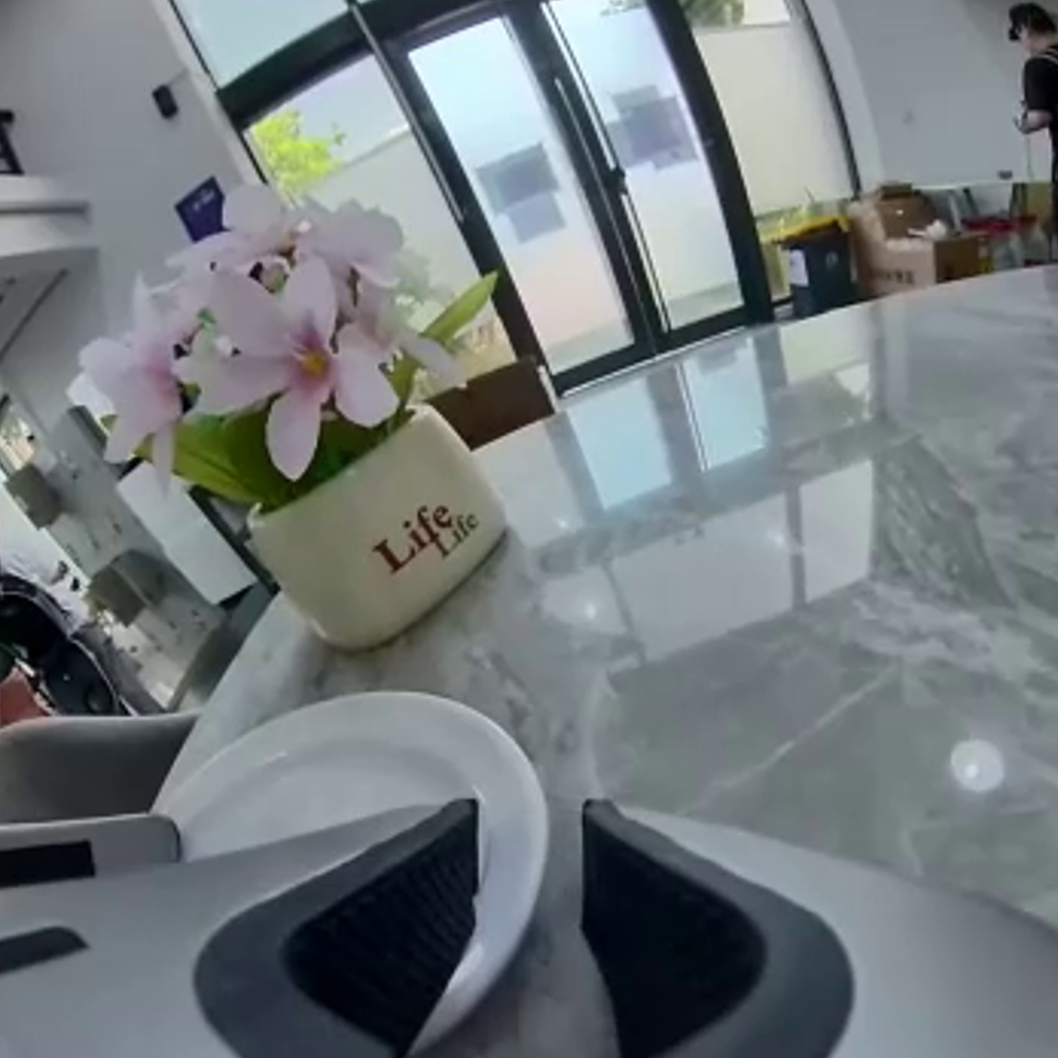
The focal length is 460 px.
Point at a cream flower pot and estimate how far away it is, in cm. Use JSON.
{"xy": [370, 547], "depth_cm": 19.1}
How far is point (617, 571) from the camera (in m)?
0.187
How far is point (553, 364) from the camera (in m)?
2.789
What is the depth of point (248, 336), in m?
0.120
